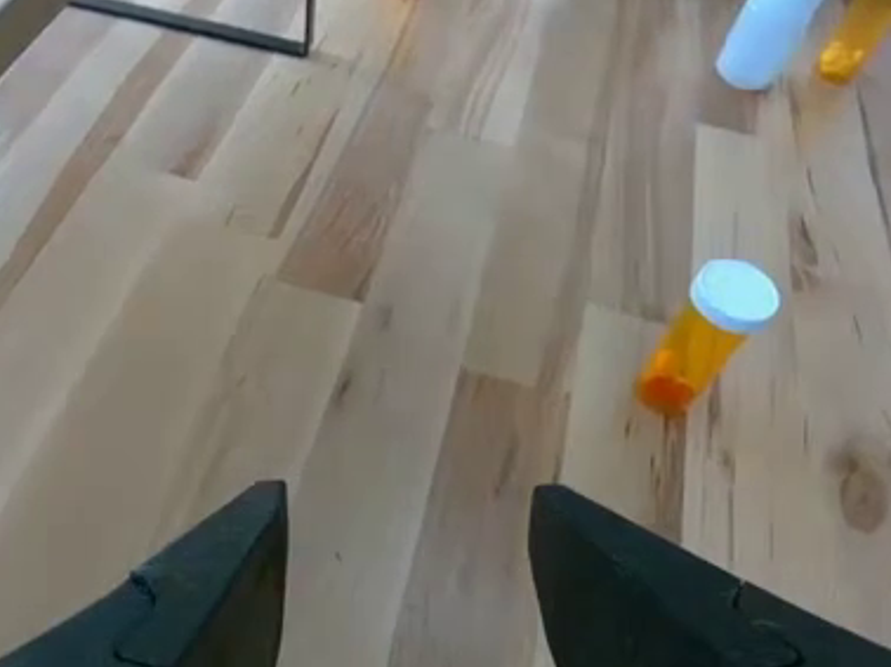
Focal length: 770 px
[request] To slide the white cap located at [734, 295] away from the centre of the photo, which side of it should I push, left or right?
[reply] Left
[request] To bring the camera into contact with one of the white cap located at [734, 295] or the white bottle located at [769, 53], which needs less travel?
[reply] The white cap
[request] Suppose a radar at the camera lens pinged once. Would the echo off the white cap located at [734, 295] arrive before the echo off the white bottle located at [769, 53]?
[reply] Yes
